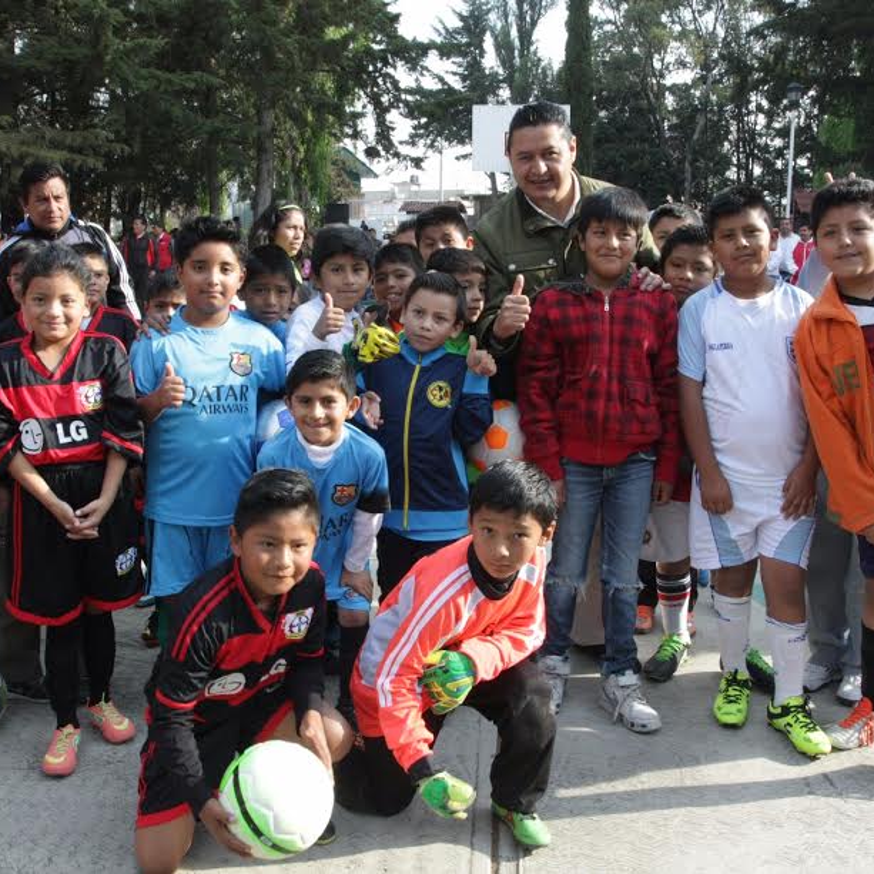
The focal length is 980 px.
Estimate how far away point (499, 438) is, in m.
3.686
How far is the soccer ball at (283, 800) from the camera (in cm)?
245.9
